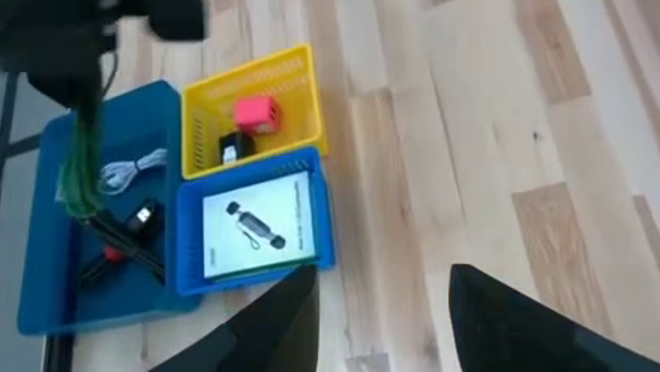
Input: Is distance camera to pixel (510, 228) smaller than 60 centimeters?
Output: yes
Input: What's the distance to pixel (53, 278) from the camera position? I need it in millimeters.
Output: 547 millimeters
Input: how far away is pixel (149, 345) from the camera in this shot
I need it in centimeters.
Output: 50.9 centimeters
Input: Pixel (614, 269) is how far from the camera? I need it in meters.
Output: 0.377 meters
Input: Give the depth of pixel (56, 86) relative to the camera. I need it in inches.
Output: 13.1 inches
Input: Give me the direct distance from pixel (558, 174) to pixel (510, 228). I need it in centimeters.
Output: 6.4 centimeters
